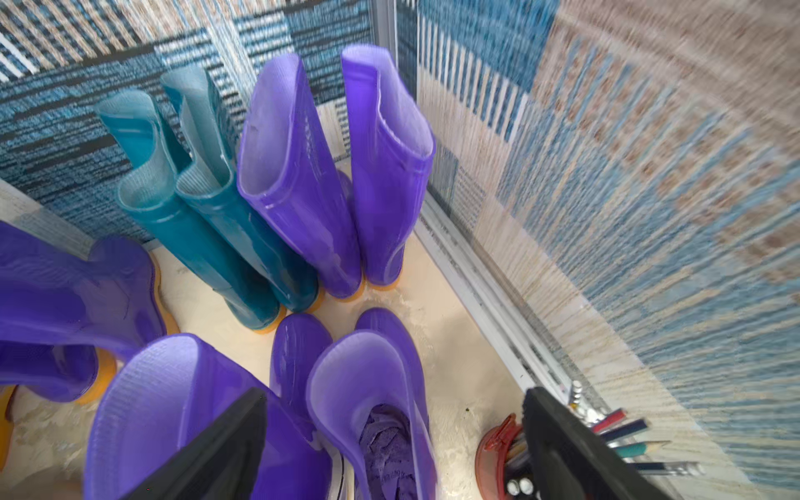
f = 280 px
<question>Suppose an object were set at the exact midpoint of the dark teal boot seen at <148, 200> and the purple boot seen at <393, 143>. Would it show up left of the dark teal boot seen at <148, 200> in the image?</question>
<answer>no</answer>
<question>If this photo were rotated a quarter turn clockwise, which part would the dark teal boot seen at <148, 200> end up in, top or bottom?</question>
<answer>top</answer>
